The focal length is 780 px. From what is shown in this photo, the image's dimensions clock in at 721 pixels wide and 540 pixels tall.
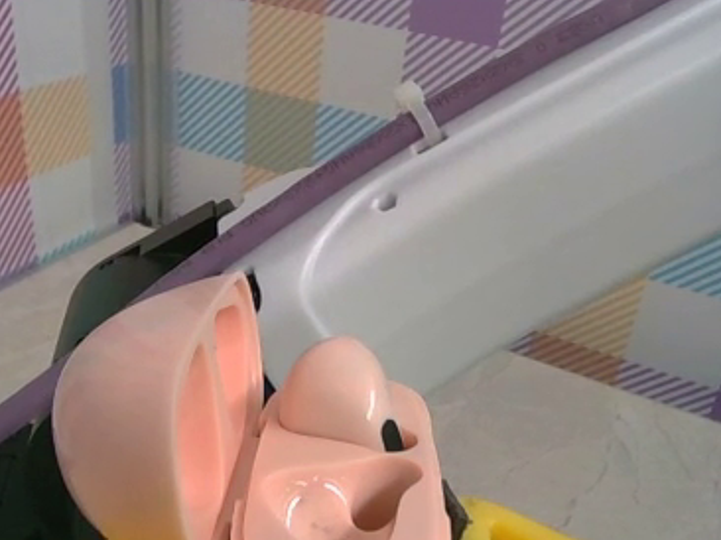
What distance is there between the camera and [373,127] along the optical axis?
779mm

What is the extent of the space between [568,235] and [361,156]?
51mm

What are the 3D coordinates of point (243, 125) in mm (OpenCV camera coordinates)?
(-129, -160, 847)

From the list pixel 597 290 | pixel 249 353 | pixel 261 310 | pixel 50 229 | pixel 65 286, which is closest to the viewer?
pixel 249 353

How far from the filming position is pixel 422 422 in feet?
0.30

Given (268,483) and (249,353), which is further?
(249,353)

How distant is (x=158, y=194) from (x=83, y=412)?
2.865 feet

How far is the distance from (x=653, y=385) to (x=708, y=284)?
4.56 inches

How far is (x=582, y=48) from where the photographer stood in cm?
18.1

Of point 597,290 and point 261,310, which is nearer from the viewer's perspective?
point 261,310

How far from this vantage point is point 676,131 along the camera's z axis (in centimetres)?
17.1

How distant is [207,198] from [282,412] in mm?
844

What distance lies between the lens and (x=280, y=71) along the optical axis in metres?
0.80

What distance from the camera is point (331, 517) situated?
76 millimetres

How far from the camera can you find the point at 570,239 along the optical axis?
0.18 metres

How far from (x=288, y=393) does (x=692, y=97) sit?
123 mm

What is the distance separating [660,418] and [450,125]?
54.5 cm

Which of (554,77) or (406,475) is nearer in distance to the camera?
(406,475)

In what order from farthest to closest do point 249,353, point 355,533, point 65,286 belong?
1. point 65,286
2. point 249,353
3. point 355,533

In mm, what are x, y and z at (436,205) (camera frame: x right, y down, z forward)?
(16, -14, 168)

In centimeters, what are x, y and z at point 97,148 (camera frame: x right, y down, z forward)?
(-28.9, -13.3, 83.8)

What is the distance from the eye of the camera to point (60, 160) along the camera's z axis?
31.04 inches

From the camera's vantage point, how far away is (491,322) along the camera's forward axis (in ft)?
0.60
